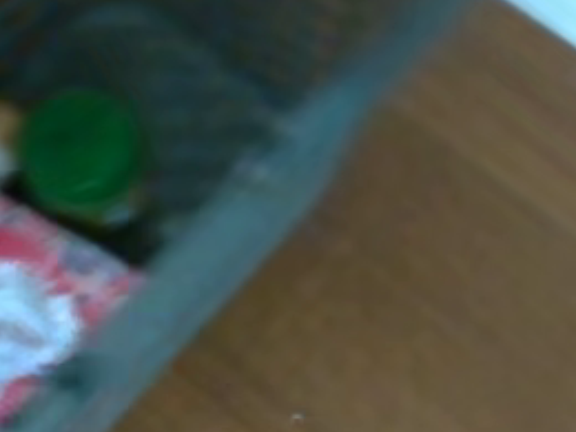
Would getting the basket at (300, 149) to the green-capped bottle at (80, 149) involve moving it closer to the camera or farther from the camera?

Farther.

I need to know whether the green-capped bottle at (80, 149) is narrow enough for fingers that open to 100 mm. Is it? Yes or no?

Yes.

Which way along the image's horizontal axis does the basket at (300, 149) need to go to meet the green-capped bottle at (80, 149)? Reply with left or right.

Left.

